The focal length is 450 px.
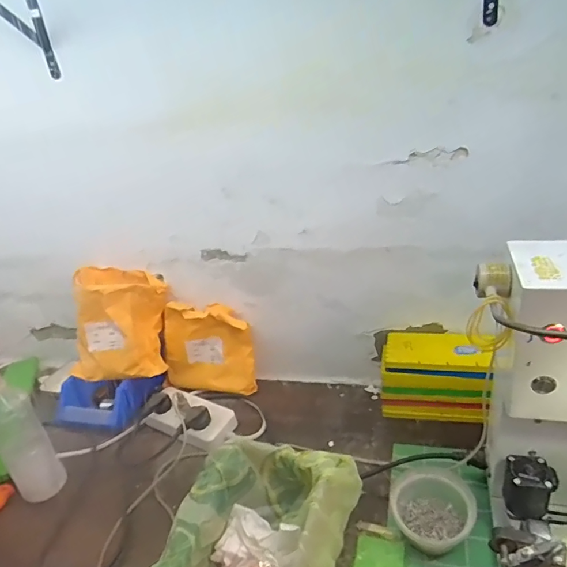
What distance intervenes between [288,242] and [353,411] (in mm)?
300

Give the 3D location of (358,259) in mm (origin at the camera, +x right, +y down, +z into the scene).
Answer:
(121, -39, 711)

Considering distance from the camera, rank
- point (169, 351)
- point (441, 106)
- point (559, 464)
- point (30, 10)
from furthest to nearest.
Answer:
point (169, 351)
point (30, 10)
point (441, 106)
point (559, 464)

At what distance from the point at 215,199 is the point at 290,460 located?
41.1 centimetres

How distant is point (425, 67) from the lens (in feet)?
1.818

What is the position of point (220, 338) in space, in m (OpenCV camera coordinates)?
(-0.111, 0.098, 0.798)

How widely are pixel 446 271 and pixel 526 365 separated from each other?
0.871 feet

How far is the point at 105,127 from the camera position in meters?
0.731

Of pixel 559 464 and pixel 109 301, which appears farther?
pixel 109 301

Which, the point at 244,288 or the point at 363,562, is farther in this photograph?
the point at 244,288

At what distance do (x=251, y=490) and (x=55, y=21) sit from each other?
70.0 centimetres

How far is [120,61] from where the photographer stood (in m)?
0.668

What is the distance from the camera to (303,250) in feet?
2.397

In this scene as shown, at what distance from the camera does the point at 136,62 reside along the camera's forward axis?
0.661 metres

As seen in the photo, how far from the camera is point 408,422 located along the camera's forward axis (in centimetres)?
70.5

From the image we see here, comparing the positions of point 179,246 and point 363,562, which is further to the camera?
point 179,246

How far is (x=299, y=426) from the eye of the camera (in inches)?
29.08

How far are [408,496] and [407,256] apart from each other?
1.103ft

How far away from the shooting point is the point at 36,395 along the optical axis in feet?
2.869

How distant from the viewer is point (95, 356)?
30.41 inches

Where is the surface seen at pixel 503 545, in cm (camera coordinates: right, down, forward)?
(19.9, 23.7, 39.4)

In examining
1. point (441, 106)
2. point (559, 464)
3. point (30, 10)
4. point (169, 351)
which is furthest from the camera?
point (169, 351)

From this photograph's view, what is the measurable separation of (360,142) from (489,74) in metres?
0.200
